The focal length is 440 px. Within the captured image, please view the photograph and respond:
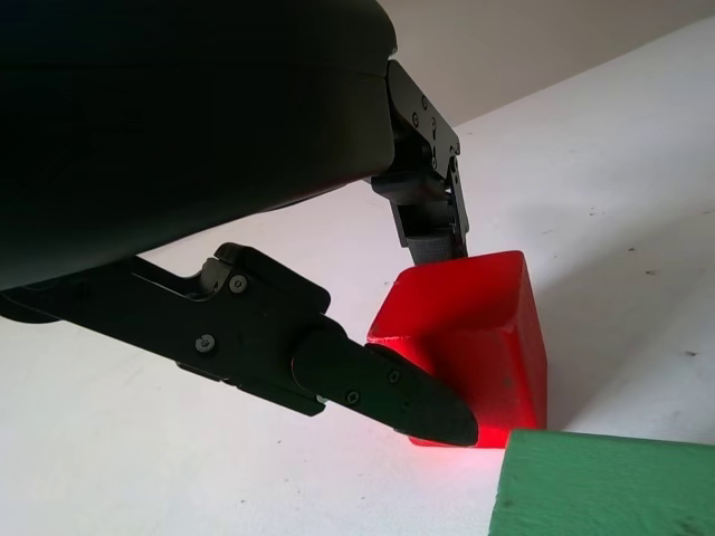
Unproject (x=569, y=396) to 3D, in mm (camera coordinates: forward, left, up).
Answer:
(167, -81, -51)

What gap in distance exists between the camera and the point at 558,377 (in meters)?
0.18

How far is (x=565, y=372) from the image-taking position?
177 mm

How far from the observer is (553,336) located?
0.643ft

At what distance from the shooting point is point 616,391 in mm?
161

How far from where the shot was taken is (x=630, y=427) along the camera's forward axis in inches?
5.81

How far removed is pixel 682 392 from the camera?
150mm

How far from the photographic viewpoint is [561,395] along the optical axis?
16.9cm

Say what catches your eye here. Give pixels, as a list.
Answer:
- red block (475, 341)

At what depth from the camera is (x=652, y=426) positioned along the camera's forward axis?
0.476ft
